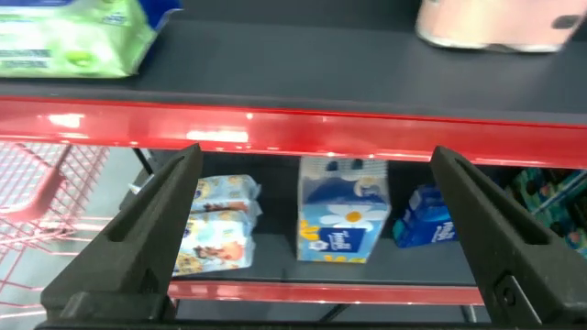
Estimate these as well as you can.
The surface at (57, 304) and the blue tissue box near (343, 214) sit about 43.9 centimetres from each other.
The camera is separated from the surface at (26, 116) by 26.1 centimetres.
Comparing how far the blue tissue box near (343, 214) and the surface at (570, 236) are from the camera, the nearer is the blue tissue box near (343, 214).
